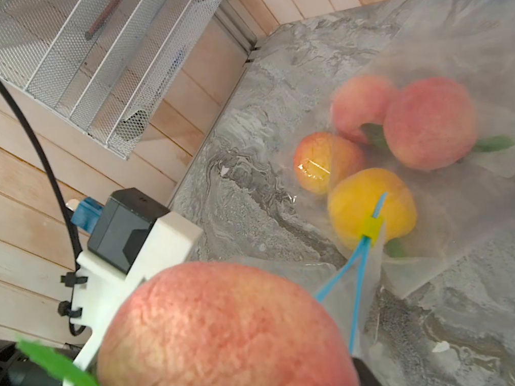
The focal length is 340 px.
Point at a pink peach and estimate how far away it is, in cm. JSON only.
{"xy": [225, 361], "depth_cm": 7.1}
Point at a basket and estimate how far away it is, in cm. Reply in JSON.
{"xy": [86, 28], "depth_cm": 56.9}
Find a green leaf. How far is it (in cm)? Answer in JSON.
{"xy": [490, 145], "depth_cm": 31.1}
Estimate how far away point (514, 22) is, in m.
0.343
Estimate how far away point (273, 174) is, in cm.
51.0
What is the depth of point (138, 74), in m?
0.612
